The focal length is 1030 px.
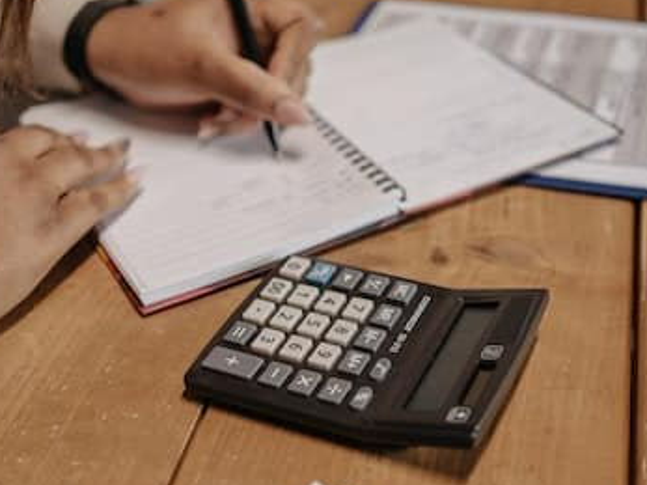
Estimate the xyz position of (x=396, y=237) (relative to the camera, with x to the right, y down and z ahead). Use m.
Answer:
(0.05, 0.00, 0.64)

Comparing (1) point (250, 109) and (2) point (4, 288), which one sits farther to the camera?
(1) point (250, 109)

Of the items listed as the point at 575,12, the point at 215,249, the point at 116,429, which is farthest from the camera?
the point at 575,12

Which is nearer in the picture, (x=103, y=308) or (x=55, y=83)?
(x=103, y=308)

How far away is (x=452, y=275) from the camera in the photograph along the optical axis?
1.97 feet

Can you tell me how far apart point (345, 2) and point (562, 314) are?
475 mm

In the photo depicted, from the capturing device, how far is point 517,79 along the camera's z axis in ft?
2.54

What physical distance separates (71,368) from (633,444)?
0.96 ft

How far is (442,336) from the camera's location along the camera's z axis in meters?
0.53

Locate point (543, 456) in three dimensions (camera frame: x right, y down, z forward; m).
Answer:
(0.10, 0.10, 0.48)

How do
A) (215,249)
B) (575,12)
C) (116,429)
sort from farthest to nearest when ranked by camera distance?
(575,12) > (215,249) > (116,429)

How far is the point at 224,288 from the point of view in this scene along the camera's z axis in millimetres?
602

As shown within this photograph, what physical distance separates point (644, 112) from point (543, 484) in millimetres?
366

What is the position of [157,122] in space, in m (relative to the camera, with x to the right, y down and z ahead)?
(-0.12, -0.09, 0.76)

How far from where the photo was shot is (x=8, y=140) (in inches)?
25.8

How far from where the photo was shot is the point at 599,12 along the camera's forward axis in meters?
0.90

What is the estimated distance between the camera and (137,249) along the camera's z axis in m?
0.63

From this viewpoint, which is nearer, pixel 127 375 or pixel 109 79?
pixel 127 375

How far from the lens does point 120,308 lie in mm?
594

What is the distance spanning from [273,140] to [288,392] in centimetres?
25

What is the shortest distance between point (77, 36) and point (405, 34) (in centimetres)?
26

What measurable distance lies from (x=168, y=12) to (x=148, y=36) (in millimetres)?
28

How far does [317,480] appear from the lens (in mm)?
475
